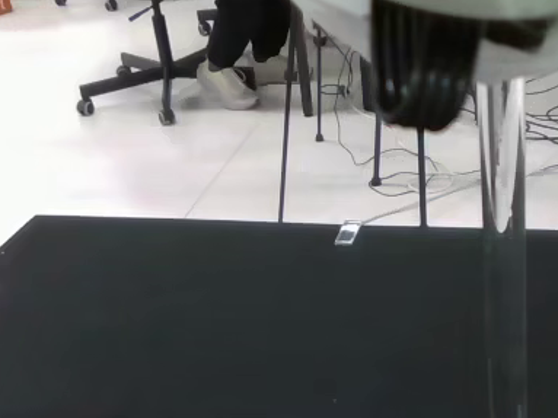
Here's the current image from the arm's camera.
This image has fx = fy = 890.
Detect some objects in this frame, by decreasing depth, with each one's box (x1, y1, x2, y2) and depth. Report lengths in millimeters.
1. white object: [197, 63, 259, 111]; 3155 mm
2. metal clip: [335, 221, 363, 246]; 868 mm

